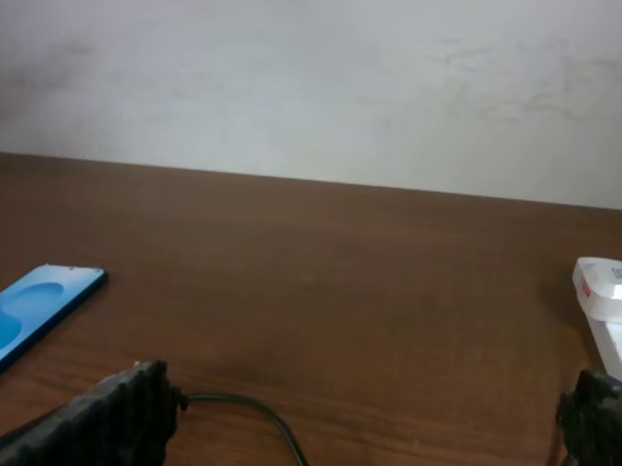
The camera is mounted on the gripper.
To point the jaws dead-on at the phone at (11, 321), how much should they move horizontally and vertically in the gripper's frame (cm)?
30.1 to the left and 13.9 down
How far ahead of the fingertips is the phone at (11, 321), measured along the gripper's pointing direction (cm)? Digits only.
20.7
